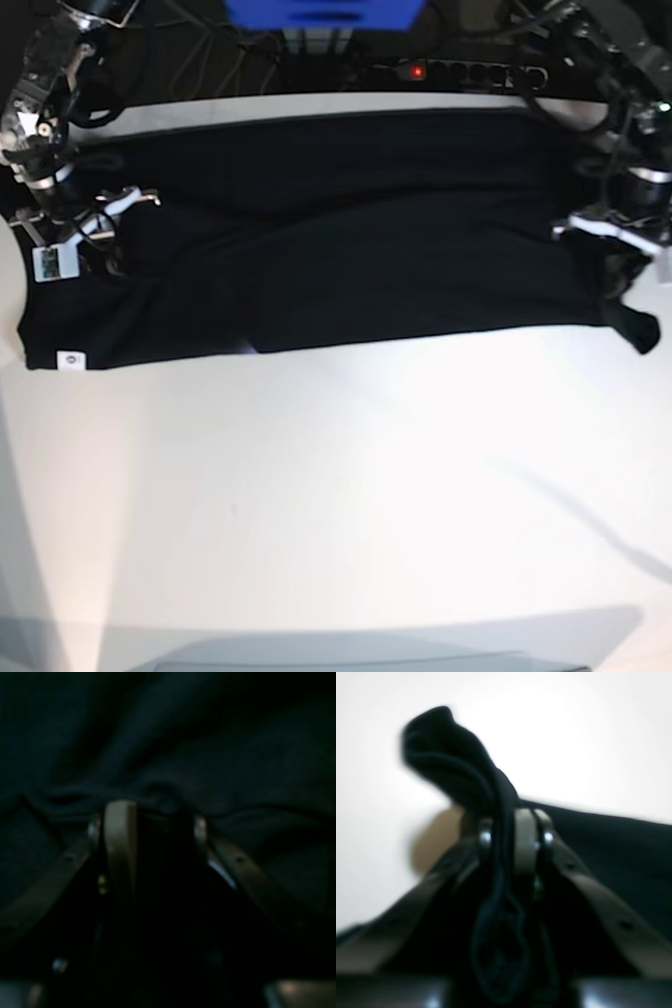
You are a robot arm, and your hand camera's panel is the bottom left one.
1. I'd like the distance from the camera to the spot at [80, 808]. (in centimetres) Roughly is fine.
Approx. 13 cm.
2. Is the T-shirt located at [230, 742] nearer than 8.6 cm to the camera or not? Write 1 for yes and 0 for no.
0
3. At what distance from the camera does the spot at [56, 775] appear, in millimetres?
Approx. 128 mm.
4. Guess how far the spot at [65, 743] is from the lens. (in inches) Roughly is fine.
Approx. 5 in.
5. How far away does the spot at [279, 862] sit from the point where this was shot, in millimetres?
Approx. 117 mm.
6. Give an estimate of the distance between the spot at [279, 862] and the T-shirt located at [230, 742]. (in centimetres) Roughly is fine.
Approx. 6 cm.
